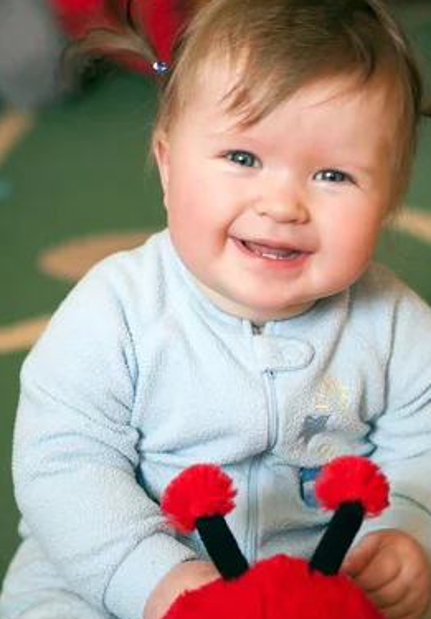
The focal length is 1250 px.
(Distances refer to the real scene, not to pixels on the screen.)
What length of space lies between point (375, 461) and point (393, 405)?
1.7 inches

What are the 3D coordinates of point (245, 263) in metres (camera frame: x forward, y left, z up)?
(0.78, -0.02, 0.03)

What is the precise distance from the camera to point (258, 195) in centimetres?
75

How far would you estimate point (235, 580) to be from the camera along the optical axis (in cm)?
65

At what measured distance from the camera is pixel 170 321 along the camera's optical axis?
837 mm

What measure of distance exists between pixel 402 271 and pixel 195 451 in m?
0.65

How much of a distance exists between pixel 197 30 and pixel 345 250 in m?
0.17

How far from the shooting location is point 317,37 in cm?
74

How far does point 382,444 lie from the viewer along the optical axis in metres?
0.89

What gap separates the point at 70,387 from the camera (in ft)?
2.70

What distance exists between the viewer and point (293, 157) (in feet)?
2.44

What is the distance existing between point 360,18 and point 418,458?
31 centimetres

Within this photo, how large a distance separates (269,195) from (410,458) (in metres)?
0.24

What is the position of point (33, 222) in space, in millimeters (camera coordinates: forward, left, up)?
(1712, 246, 118)

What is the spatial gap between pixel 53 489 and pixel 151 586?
0.10 m

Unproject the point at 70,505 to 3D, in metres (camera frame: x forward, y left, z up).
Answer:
(0.79, 0.09, -0.12)

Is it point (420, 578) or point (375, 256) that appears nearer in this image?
point (420, 578)

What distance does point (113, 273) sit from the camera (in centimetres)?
86

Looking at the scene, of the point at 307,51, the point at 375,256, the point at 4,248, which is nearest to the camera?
the point at 307,51

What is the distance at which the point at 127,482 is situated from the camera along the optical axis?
2.65 ft

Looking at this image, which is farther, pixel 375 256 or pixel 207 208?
pixel 375 256

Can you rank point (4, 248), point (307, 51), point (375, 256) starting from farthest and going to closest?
point (4, 248) → point (375, 256) → point (307, 51)
